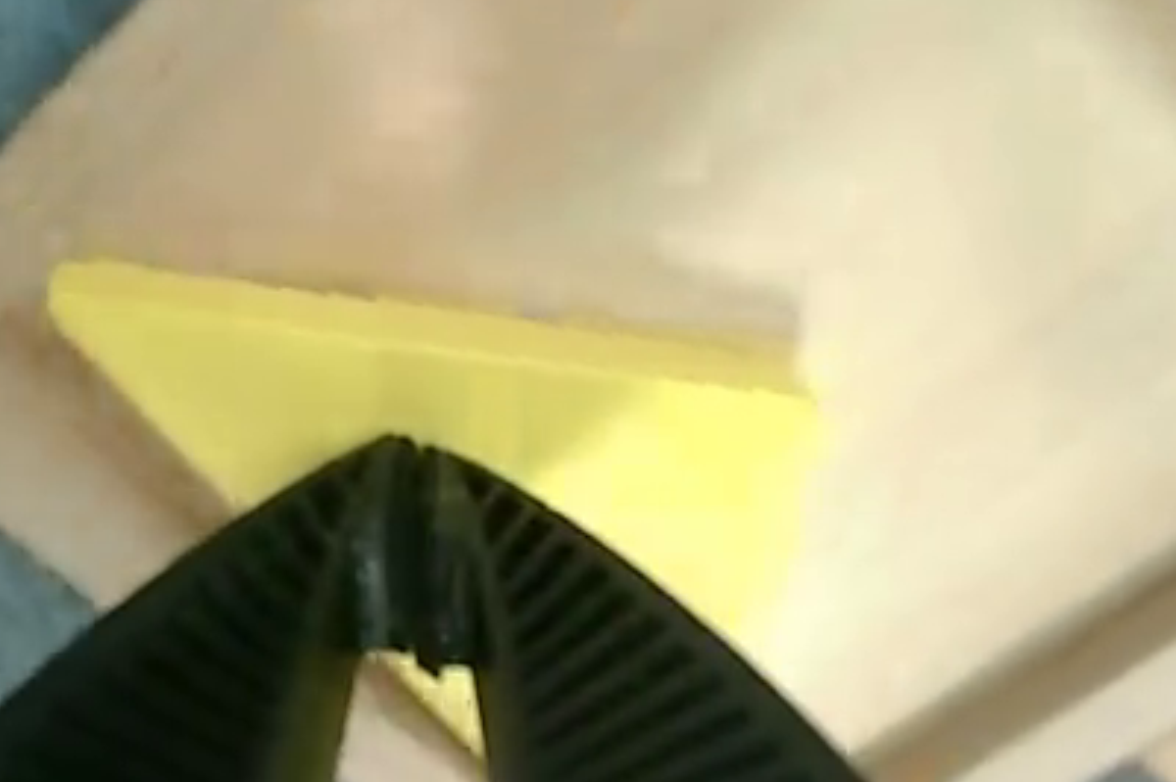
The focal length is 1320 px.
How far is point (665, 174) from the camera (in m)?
0.120
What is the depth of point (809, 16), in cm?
11.4
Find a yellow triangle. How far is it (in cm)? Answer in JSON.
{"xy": [530, 404], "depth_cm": 12.2}
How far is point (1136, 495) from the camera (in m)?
0.134
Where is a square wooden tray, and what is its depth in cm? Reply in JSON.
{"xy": [1001, 86], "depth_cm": 11.7}
